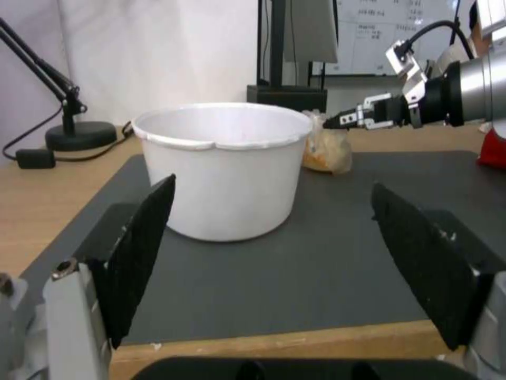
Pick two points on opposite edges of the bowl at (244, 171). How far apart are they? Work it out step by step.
Physical size ~ 17.2 cm
Edge pixels: (148, 175), (300, 169)
Apparent size = sqrt((300 - 148)**2 + (175 - 169)**2) = 152 px
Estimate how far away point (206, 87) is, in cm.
76.1
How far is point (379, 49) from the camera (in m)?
2.729
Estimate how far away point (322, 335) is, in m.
0.196
